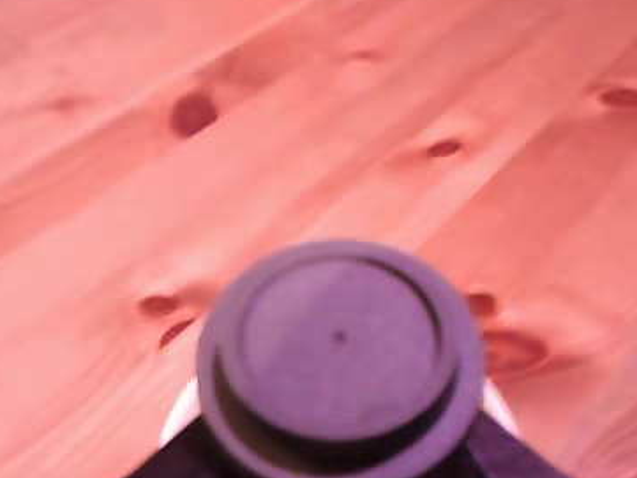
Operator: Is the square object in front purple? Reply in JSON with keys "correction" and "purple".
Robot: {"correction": "The object in front is round, not square", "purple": true}
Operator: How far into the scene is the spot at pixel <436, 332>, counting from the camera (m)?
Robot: Approximately 0.097 meters.
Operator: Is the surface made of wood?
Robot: Yes, it is wood.
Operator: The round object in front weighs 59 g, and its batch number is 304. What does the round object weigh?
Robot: The round object weighs 59 g.
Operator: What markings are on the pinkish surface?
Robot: Dark knots and grain lines
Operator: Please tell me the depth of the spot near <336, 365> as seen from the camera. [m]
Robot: About 0.094 meters.
